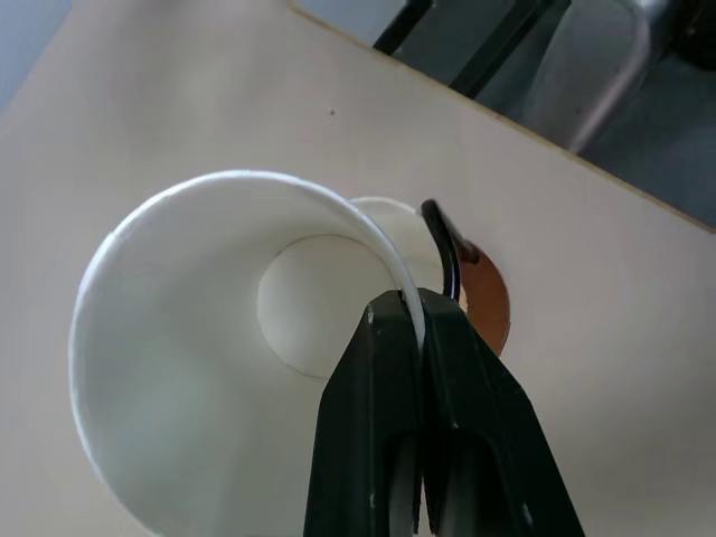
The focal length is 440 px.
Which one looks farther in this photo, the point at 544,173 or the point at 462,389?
the point at 544,173

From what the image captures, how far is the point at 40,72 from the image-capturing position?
48.4 centimetres

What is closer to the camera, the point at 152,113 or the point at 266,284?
the point at 266,284

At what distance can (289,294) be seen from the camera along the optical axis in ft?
0.486

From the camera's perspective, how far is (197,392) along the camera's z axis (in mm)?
112

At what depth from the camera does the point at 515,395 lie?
2.50 inches

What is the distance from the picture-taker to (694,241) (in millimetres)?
230

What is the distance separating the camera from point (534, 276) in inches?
10.02

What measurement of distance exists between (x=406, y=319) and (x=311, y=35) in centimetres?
33.8

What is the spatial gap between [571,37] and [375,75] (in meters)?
0.198

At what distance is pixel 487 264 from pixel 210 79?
0.289 meters

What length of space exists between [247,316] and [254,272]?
1.5 cm

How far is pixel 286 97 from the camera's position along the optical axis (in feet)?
1.140

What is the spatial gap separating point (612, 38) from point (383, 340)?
405 mm

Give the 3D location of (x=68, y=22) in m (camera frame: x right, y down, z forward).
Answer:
(-0.317, -0.271, 0.476)

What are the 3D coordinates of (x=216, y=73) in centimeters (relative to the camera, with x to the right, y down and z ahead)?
(-12.3, -17.2, 38.2)

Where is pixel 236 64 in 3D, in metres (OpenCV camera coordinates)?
(-0.104, -0.176, 0.374)

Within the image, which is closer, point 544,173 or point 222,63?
point 544,173

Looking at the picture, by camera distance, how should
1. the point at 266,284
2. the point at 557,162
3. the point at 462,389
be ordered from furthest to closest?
the point at 557,162 → the point at 266,284 → the point at 462,389

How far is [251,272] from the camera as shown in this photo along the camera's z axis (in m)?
0.139

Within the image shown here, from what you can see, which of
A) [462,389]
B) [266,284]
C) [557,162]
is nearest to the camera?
[462,389]

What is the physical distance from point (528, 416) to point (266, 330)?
10.3 centimetres

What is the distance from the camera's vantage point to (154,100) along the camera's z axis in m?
0.407
